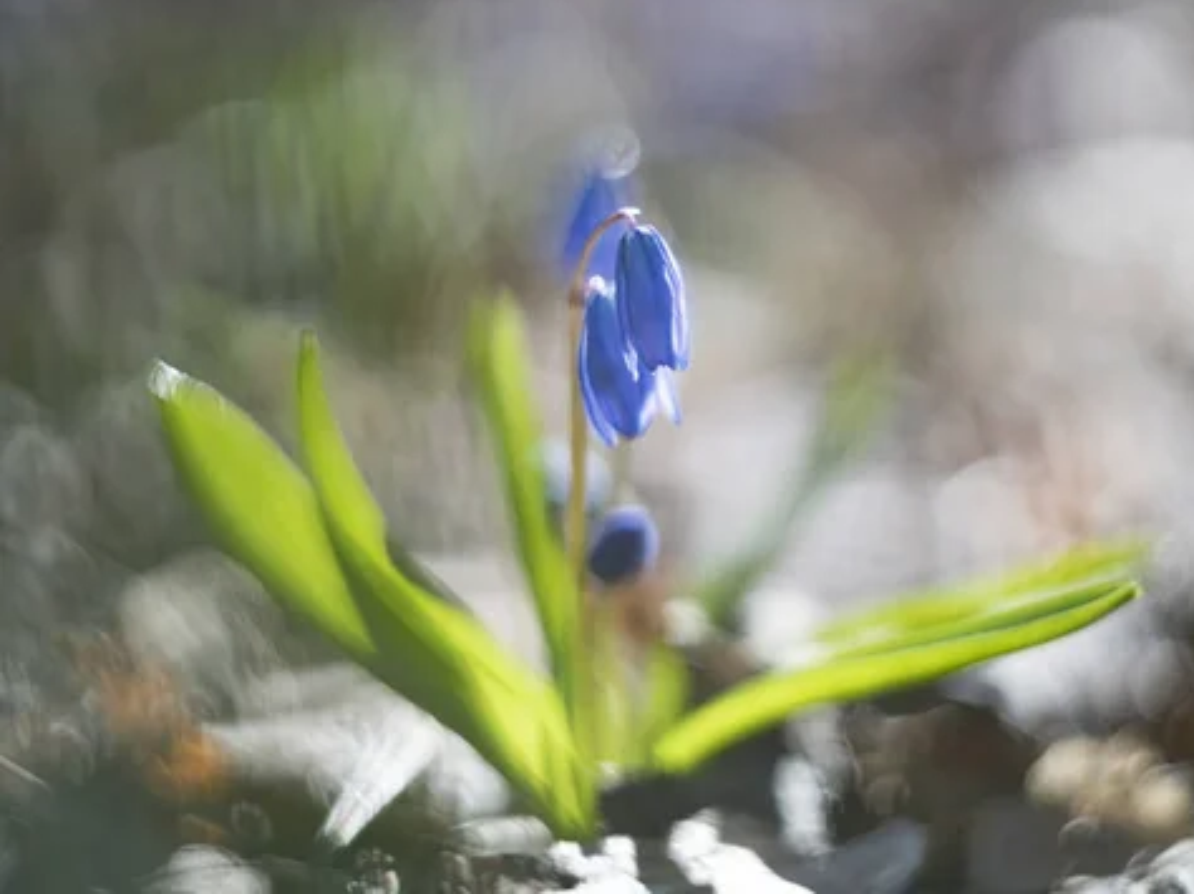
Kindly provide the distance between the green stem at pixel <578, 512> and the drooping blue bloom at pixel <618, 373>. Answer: 1.7 cm
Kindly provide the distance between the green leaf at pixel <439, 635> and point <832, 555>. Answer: 12.8 cm
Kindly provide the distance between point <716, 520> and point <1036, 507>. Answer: 4.7 cm
